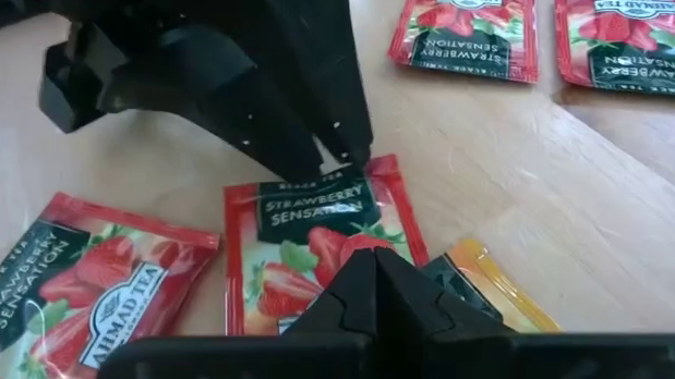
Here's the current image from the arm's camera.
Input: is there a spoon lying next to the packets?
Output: no, no spoon in view
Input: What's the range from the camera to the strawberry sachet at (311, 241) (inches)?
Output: 4.6 inches.
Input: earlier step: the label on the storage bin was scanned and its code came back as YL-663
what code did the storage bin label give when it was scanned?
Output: the storage bin's code was YL-663.
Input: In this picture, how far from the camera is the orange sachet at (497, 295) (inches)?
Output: 3.9 inches.
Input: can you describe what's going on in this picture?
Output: several red and dark green strawberry tea sachets are spread out on a light tabletop, with a yellow-orange packet partly hidden near the bottom. a black robotic gripper or similar device reaches in from the top left, over the middle sachet, and more black parts show along the bottom edge.
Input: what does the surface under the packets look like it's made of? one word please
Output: wood
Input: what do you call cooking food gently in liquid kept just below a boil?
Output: simmering
